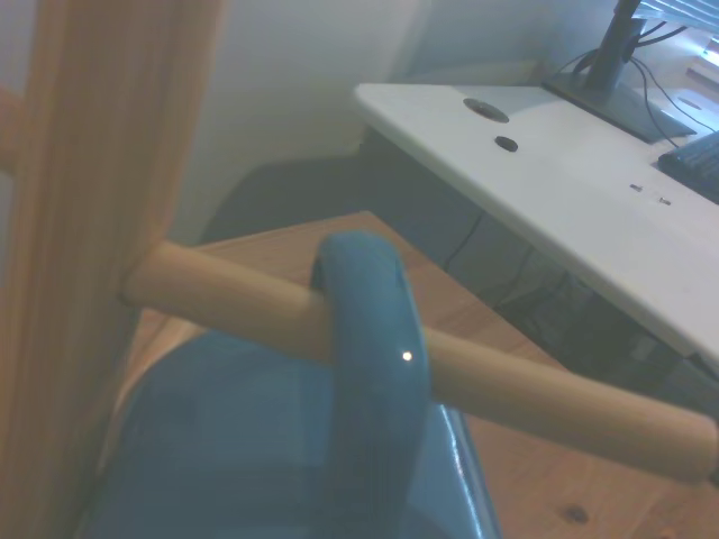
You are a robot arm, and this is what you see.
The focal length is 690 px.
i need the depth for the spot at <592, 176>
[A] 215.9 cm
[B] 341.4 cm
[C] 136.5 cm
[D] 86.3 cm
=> [D] 86.3 cm
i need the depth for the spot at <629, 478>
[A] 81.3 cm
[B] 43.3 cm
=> [B] 43.3 cm
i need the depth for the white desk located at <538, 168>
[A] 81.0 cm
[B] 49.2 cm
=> [A] 81.0 cm
